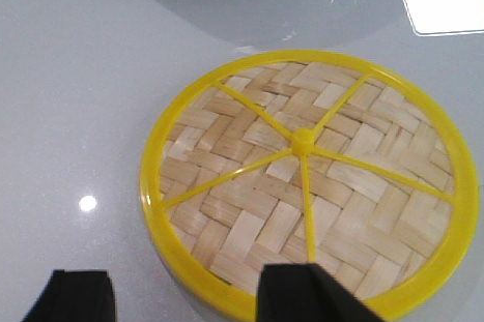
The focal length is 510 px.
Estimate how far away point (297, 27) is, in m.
0.447
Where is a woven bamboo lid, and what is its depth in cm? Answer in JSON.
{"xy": [295, 156], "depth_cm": 32.7}
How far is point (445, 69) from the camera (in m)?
0.405
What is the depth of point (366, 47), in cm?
42.7
